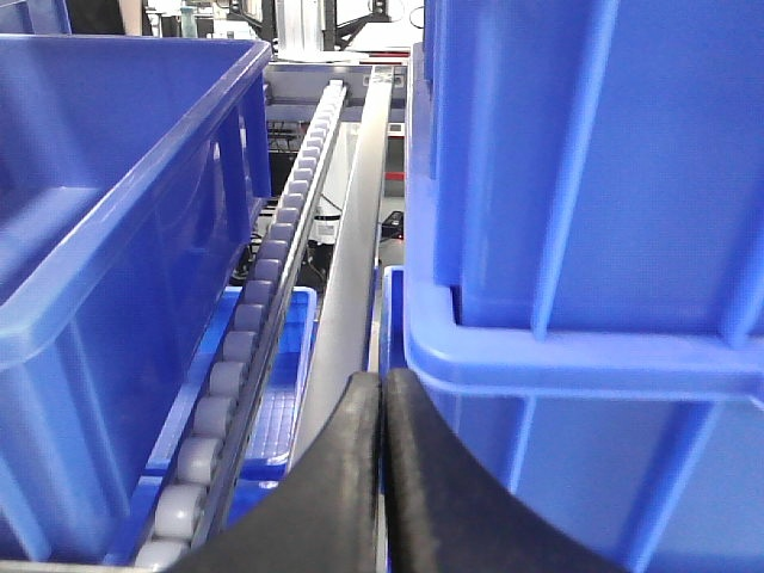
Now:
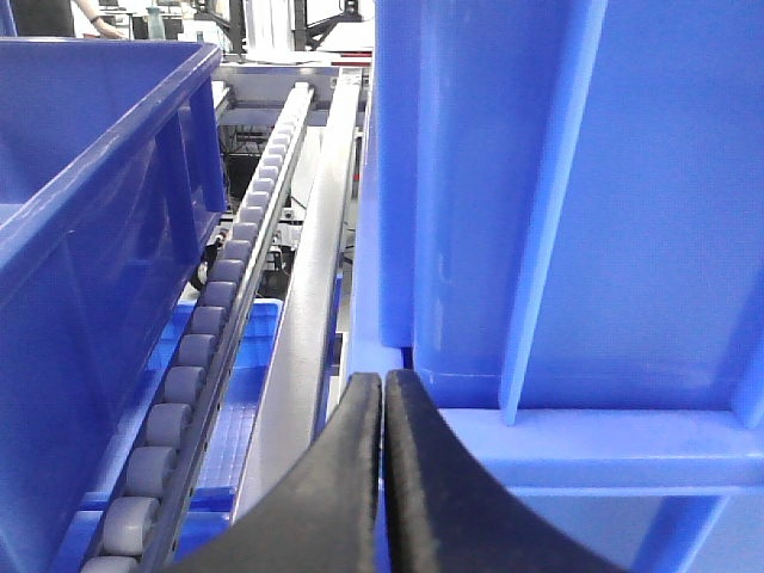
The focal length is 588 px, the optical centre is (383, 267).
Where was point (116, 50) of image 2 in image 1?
[174, 47]
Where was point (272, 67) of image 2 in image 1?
[306, 65]
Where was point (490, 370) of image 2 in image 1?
[524, 298]
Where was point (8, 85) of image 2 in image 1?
[77, 79]
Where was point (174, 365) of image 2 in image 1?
[232, 330]
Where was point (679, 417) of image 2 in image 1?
[678, 340]
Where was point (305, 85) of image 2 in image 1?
[339, 82]
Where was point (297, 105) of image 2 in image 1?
[332, 102]
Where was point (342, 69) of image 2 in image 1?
[374, 68]
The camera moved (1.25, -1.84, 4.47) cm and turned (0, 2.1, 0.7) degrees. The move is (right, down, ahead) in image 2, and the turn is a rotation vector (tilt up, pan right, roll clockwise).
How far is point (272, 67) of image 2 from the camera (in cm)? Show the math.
In image 1: (306, 65)
Lens distortion: small
Corrected for the turn = (306, 65) rotated by (0, -2.1, -0.7) degrees = (281, 65)
Parallax in x = 281 - 272 = 9 px, too small to triangulate
Estimated depth: about 109.3 cm
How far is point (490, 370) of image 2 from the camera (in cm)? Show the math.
In image 1: (524, 298)
Lens distortion: small
Corrected for the turn = (524, 298) rotated by (0, -2.1, -0.7) degrees = (502, 296)
Parallax in y = 296 - 370 = -74 px
Pixels from centre = 296 - 267 = 29 px
Depth = (focal length * move down - pixels from centre * move ahead) / parallax = (588 * (-1.84) - 29 * 4.47) / (-74) = (-1081.92 - 129.63) / (-74) = -1211.55 / (-74) = 16.4 cm
